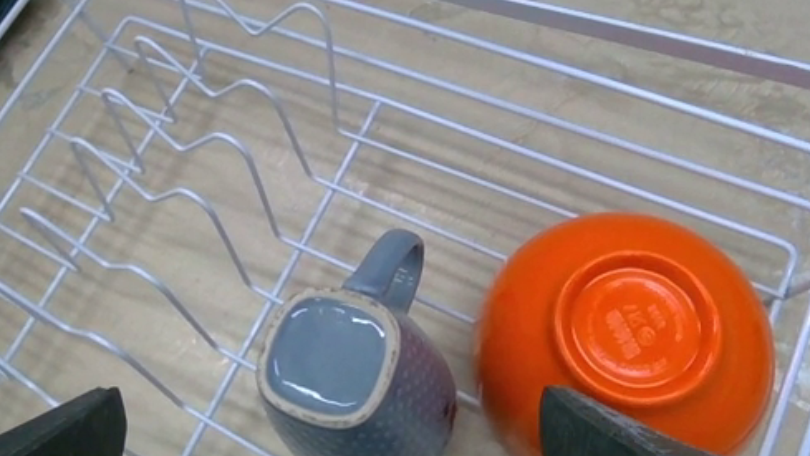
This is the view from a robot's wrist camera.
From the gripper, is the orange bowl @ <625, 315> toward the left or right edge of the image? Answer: Right
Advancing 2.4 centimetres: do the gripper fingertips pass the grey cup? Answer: No
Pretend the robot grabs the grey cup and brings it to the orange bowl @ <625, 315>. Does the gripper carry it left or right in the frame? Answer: Right
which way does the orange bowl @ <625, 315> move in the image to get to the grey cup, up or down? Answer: Down
